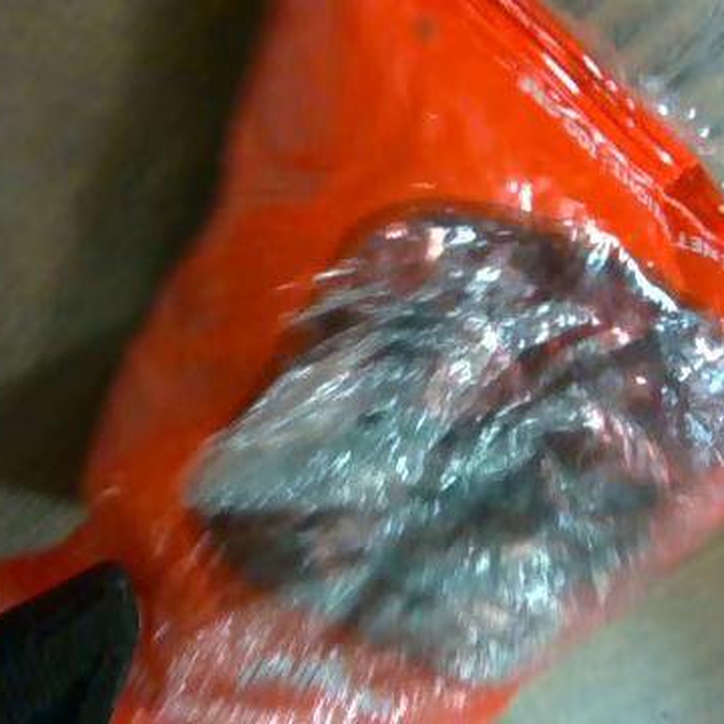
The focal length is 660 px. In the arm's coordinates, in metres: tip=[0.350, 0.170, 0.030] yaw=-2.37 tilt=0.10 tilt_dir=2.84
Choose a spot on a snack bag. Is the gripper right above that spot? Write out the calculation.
Snack bag: at (491, 358)
Going straight down, the gripper lands at: (442, 478)
Error right in the image ≈ 0.009 m
Error up in the image ≈ 0.023 m
Image right, in the arm's axes = (cos(yaw), sin(yaw)) = (cos(-2.37), sin(-2.37)) = (-0.717, -0.697)
Image up, in the arm's axes = (-sin(yaw), cos(yaw)) = (0.697, -0.717)
Move = error right × image right + error up × image up = 0.009 × (-0.717, -0.697) + 0.023 × (0.697, -0.717) = (0.010, -0.023) m
Goal = tip + move = (0.350, 0.170) + (0.010, -0.023) = (0.360, 0.147) m
Distance to move = √(0.010² + (-0.023)²) = 0.025 m
Lined up (within 0.02 m)? 0.025 ≥ 0.02, so no
